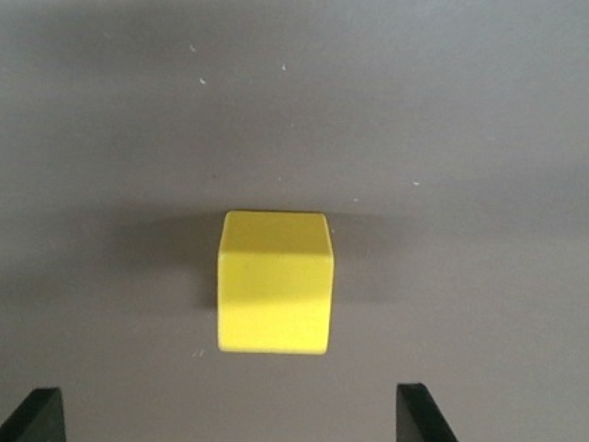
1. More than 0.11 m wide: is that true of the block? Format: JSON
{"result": false}
